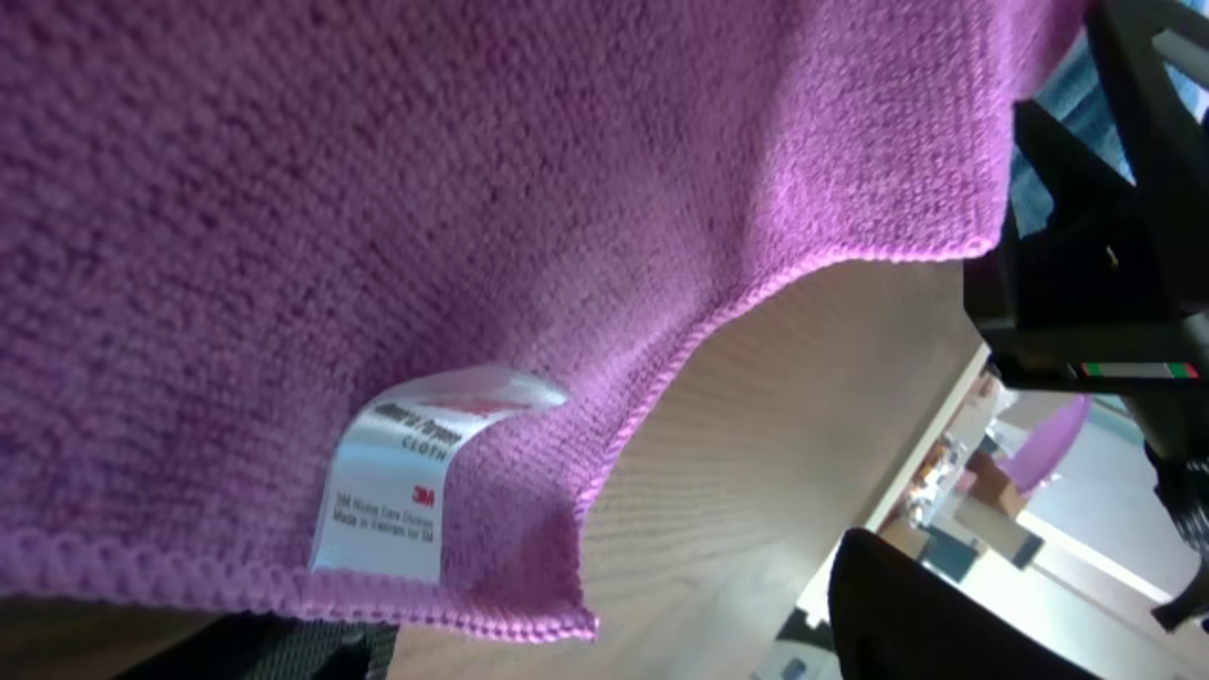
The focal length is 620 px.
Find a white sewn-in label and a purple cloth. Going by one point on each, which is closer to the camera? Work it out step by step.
White sewn-in label: pixel (405, 437), depth ≈ 8.1 cm
Purple cloth: pixel (346, 197), depth ≈ 5.9 cm
Depths: 5.9 < 8.1
Closer: purple cloth
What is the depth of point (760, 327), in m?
0.174
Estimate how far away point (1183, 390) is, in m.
0.164
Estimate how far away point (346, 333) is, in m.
0.068
